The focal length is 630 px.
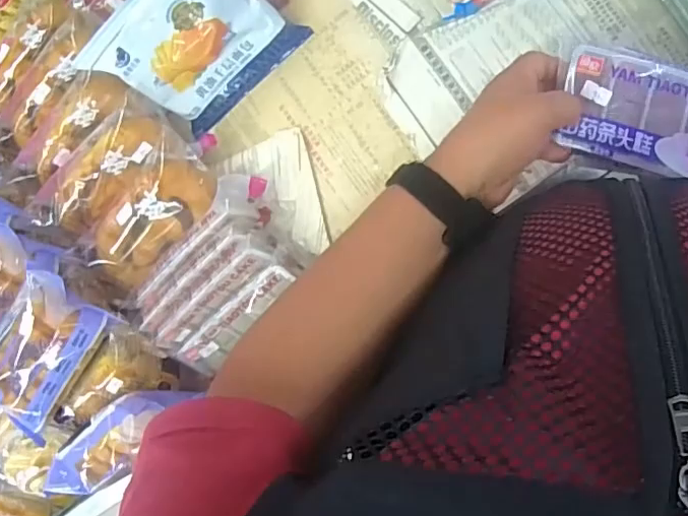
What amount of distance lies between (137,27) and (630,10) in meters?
0.435

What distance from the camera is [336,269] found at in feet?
1.207

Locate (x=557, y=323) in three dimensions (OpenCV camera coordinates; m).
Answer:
(0.085, 0.026, 0.239)

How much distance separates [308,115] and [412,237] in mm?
262

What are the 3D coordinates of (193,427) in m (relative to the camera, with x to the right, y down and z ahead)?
(-0.079, 0.085, 0.306)

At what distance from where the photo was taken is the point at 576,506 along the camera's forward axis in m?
0.172

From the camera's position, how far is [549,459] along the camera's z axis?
0.615ft

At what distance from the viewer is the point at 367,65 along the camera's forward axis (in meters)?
0.567

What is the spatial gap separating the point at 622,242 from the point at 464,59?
12.94 inches

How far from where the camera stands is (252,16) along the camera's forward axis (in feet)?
1.764

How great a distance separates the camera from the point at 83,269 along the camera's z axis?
60.4 centimetres

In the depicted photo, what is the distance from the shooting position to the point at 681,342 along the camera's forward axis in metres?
0.205

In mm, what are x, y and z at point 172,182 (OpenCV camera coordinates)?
(-166, -73, 585)

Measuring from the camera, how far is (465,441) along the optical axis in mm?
206

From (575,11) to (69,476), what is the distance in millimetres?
669

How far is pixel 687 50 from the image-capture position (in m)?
0.479
